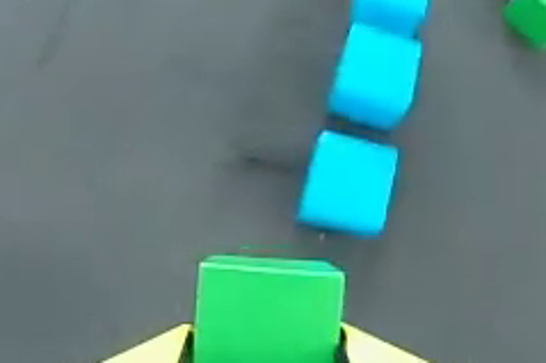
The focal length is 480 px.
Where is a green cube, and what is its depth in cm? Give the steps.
Pixel: (268, 311)
Endpoints: (194, 324), (340, 334)
Span in the image = √((340 - 194)² + (334 - 324)²) = 146 px
Real span ≈ 3.2 cm
Depth = focal length · real span / span in the image = 480 · 3.2 / 146 = 10.5 cm
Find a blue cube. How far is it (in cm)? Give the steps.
Pixel: (355, 172)
Endpoints: (338, 229), (360, 141)
Span in the image = √((360 - 338)² + (229 - 141)²) = 91 px
Real span ≈ 3.4 cm
Depth = focal length · real span / span in the image = 480 · 3.4 / 91 = 17.9 cm
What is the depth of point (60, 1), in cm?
22.6
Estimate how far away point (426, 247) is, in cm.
19.8
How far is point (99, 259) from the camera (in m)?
0.196
